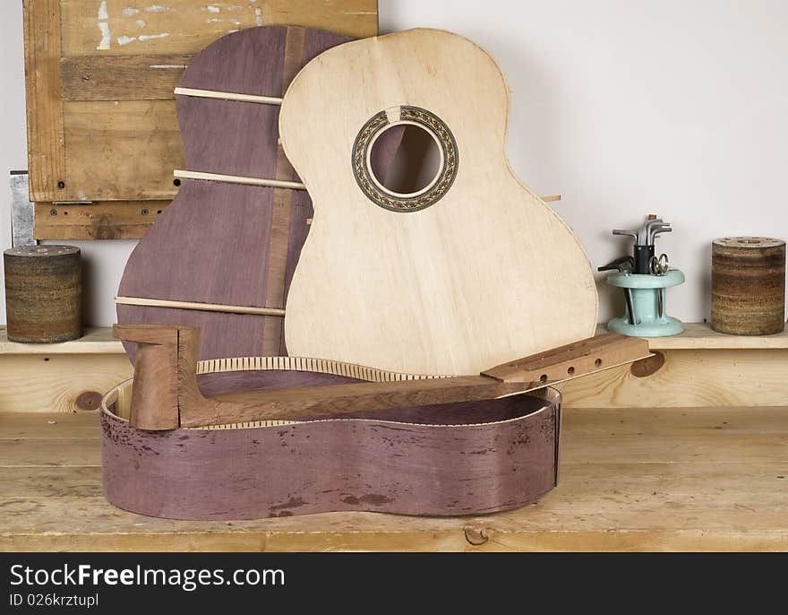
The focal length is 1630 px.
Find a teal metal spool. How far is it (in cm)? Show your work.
Pixel: (646, 304)
Edges: (646, 273), (646, 336)
Size in pixels = 336 - 273 = 63 px
True size ≈ 7.8 cm
Distance = focal length × true size / size in pixels = 1630 × 7.8 / 63 = 201.8 cm
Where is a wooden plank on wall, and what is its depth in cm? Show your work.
Pixel: (97, 219)
Edges: (36, 224), (168, 204)
Size in pixels = √((168 - 36)² + (224 - 204)²) = 134 px
True size ≈ 16.7 cm
Distance = focal length × true size / size in pixels = 1630 × 16.7 / 134 = 203.1 cm
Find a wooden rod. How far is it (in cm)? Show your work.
Pixel: (201, 306)
Edges: (115, 298), (283, 313)
Size in pixels = √((283 - 115)² + (313 - 298)²) = 169 px
True size ≈ 19.9 cm
Distance = focal length × true size / size in pixels = 1630 × 19.9 / 169 = 191.9 cm
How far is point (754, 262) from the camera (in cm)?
199.3
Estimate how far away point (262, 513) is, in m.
1.688
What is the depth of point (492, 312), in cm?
187.2
